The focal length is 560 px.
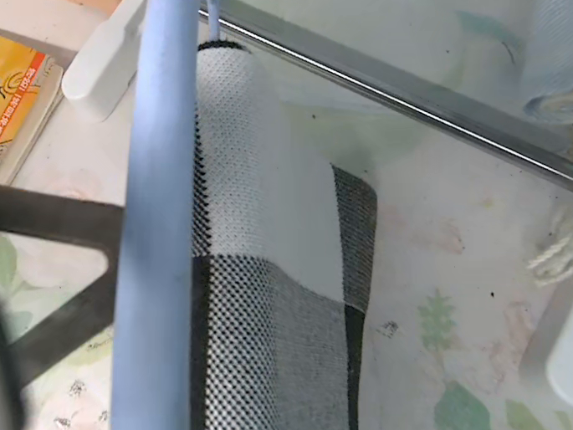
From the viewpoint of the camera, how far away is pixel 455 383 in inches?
16.08

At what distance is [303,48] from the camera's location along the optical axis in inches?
18.37

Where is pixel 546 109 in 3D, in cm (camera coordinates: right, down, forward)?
(10.6, -4.5, 27.9)

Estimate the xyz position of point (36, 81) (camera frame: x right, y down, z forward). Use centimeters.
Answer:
(-21.2, -10.5, 44.0)

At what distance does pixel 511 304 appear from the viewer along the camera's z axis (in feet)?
1.380

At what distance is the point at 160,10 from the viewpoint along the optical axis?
118mm

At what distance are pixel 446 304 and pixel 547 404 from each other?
0.231ft

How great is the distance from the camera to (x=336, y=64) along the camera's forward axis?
46.3 centimetres

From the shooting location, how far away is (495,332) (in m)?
0.416

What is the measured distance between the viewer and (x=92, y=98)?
1.403 feet

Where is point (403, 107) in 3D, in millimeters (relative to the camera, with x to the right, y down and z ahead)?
(81, -77, 453)

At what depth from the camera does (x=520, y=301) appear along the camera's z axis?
0.421 meters

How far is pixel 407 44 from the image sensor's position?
1.536 feet
